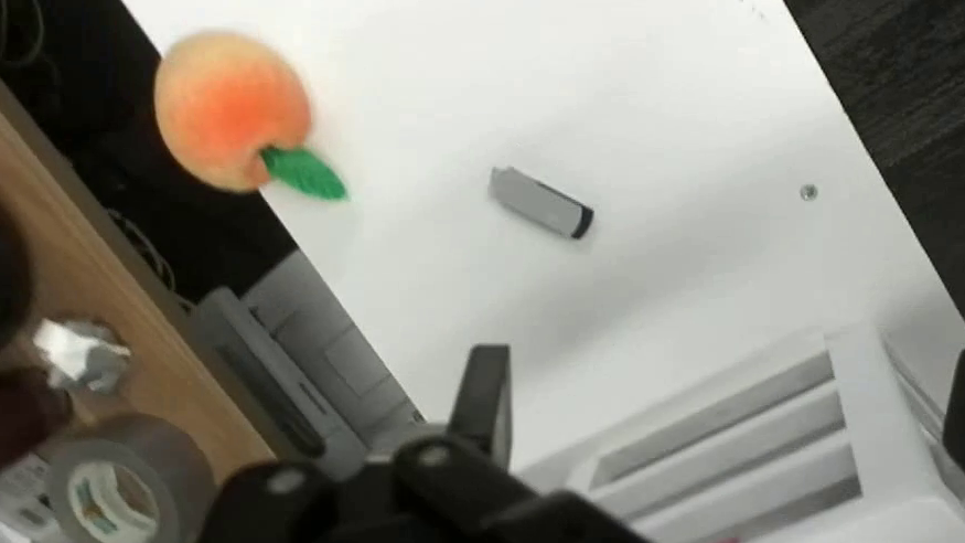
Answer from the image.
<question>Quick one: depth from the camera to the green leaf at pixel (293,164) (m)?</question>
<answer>About 0.428 m from the camera.</answer>
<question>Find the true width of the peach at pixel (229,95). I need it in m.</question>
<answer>About 0.064 m, judging by the image.</answer>
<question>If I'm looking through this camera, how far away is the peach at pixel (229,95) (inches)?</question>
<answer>Roughly 15.3 in.</answer>
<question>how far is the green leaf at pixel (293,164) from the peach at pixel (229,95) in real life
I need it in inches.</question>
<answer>I'd say 2.0 in.</answer>
